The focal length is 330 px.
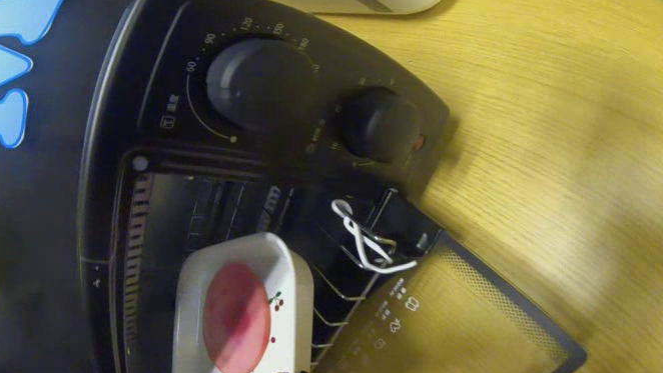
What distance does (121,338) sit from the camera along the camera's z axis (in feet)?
0.408

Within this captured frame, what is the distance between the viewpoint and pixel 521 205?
0.179 meters

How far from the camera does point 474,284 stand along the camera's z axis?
0.618 ft

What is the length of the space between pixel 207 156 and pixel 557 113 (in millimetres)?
196

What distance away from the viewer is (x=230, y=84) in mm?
93

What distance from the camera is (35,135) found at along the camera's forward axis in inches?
14.89

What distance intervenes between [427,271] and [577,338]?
120 mm

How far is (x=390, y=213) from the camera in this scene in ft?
0.631

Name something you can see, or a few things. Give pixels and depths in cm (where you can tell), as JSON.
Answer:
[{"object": "light wooden table", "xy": [604, 179]}, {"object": "wire rack", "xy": [345, 299]}, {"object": "large knob", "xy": [259, 85], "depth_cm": 9.7}, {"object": "white square plate", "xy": [241, 325]}, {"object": "black toaster oven", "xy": [173, 129], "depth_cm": 9.9}, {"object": "smaller knob", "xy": [378, 123], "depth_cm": 13.8}]

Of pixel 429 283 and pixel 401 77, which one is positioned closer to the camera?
pixel 401 77

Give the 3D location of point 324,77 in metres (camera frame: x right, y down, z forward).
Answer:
(-0.002, -0.051, 0.126)

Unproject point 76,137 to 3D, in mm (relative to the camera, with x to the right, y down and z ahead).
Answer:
(-417, -123, 428)

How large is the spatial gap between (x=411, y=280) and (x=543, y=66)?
20.2 centimetres

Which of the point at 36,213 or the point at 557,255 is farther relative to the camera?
the point at 36,213

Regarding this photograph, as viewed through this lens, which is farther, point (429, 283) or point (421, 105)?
point (429, 283)

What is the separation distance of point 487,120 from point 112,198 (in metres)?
0.217

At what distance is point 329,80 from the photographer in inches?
5.04

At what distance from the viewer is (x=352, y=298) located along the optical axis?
194 mm
